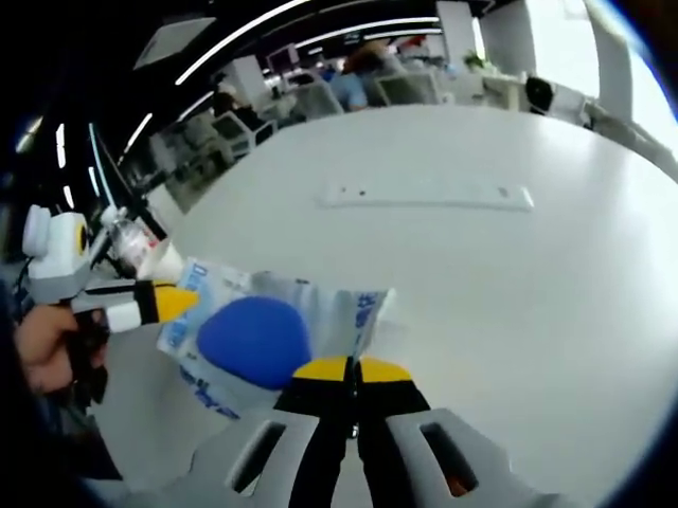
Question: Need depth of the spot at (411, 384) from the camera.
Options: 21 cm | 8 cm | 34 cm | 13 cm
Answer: 8 cm

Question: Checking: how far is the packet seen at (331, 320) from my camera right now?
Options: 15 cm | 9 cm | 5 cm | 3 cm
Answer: 15 cm

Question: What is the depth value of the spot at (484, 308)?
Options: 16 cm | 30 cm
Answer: 16 cm

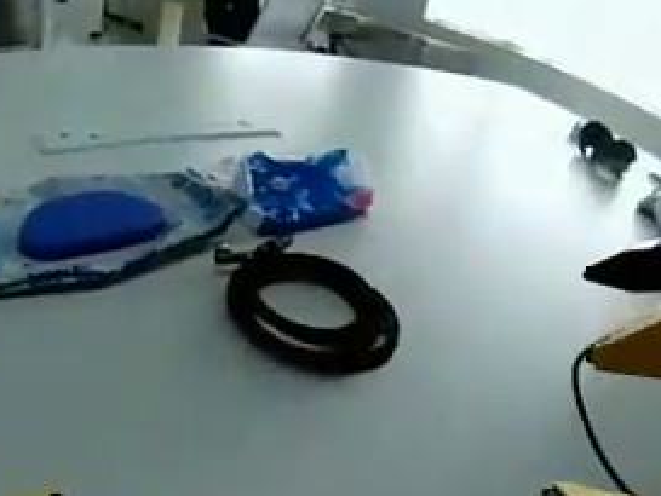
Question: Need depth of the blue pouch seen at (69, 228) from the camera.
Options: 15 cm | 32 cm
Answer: 32 cm

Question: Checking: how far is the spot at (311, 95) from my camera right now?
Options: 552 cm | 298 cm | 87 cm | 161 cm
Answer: 87 cm

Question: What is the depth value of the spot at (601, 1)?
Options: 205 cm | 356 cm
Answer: 205 cm

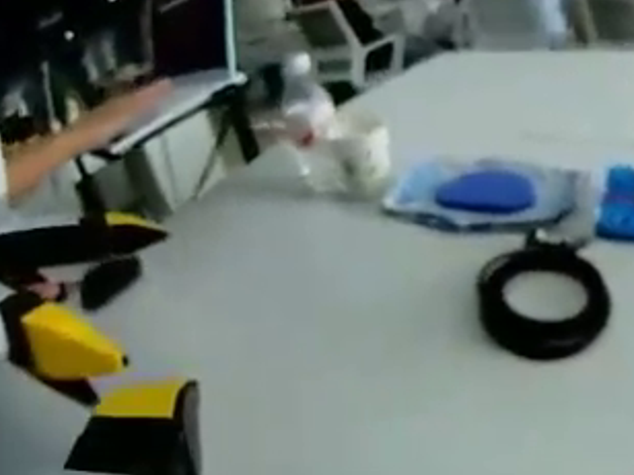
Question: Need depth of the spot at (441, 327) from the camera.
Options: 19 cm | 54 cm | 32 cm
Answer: 32 cm

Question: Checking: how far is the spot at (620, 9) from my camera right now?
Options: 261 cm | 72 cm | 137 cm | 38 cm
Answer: 137 cm

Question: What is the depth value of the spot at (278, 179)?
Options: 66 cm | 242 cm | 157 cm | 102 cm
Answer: 66 cm

